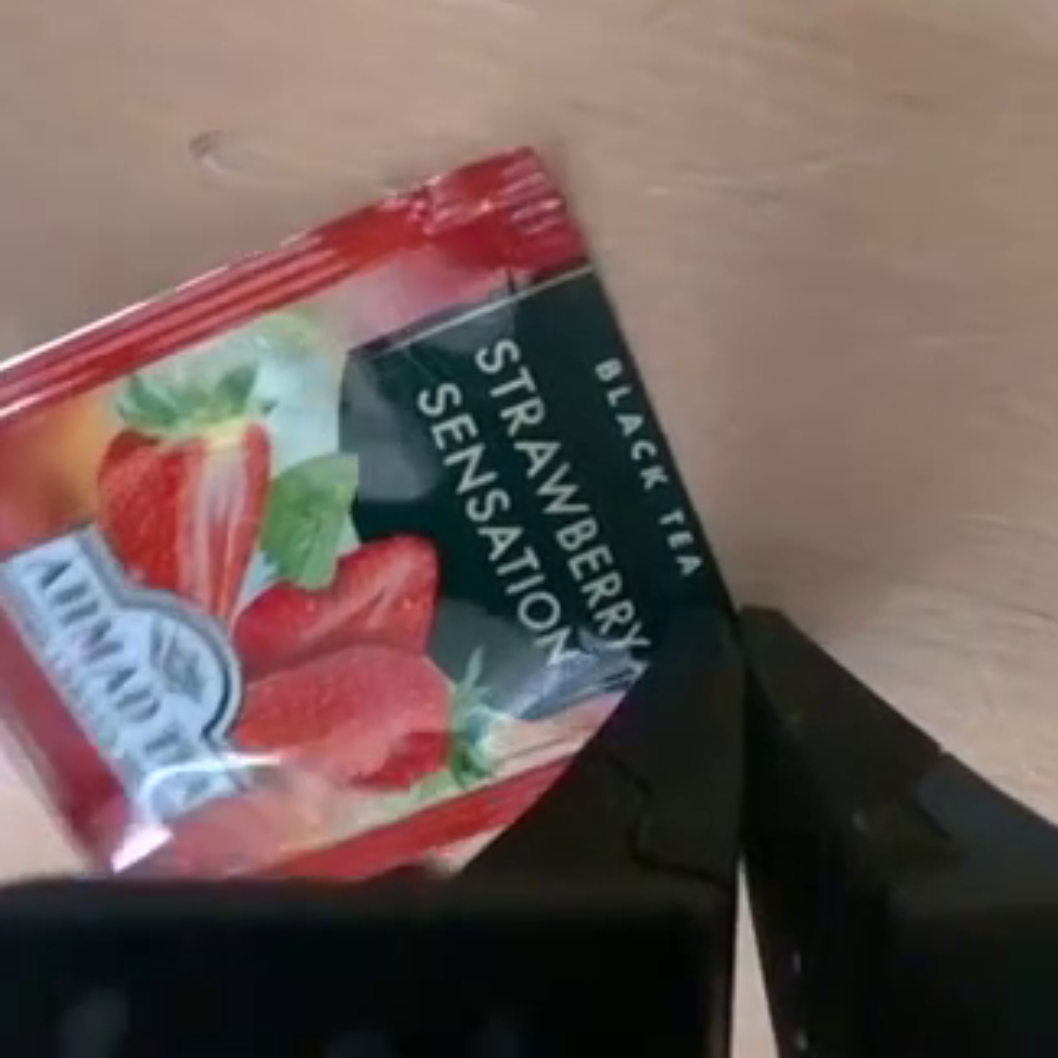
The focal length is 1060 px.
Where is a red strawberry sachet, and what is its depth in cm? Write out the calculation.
Position in the image: (288, 535)
Edge pixels: (0, 715), (655, 424)
Size in the image = sqrt((655 - 0)**2 + (715 - 424)**2) = 717 px
True size ~ 7.0 cm
Depth = focal length * true size / size in the image = 1060 * 7.0 / 717 = 10.3 cm
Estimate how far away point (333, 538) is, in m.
0.10
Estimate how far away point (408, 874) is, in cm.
10.9
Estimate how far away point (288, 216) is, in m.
0.10
